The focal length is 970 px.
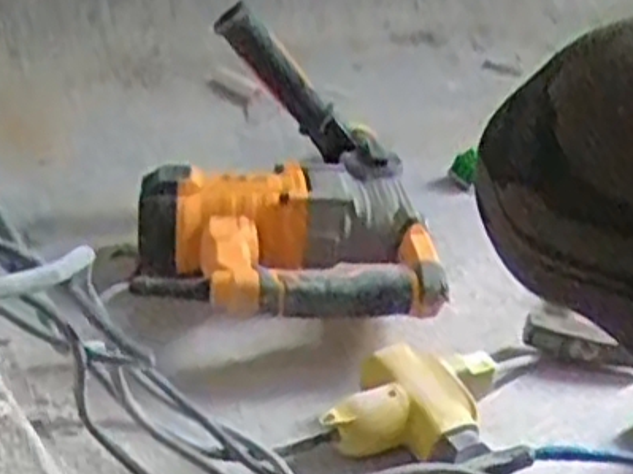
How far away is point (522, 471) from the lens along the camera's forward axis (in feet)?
2.140

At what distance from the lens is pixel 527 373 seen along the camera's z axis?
2.487 feet

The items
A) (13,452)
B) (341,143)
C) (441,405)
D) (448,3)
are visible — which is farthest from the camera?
(448,3)

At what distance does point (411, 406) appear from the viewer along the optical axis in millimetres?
647

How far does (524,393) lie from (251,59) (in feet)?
1.214

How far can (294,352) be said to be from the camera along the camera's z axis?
760 mm

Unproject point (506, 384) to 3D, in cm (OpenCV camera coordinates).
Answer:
(14.7, 11.4, 74.6)

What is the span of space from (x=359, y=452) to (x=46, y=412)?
20.8 cm

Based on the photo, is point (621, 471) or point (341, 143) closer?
point (621, 471)

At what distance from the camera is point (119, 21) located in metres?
1.180

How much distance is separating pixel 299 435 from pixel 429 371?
10.0 centimetres

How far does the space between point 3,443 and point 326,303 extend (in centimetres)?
43.2

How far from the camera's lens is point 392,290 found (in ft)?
2.347

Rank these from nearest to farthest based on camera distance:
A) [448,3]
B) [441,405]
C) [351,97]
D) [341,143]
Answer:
1. [441,405]
2. [341,143]
3. [351,97]
4. [448,3]

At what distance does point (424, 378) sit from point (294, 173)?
23.2 cm

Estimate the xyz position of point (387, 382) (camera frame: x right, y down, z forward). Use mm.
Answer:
(49, 100, 667)

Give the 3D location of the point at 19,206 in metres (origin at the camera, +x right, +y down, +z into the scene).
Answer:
(-0.255, -0.026, 0.845)

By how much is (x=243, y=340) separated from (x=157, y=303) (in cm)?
8.2

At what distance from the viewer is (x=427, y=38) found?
1447 millimetres

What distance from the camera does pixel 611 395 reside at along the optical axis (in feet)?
2.449

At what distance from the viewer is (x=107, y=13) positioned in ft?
3.993

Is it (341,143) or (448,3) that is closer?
(341,143)
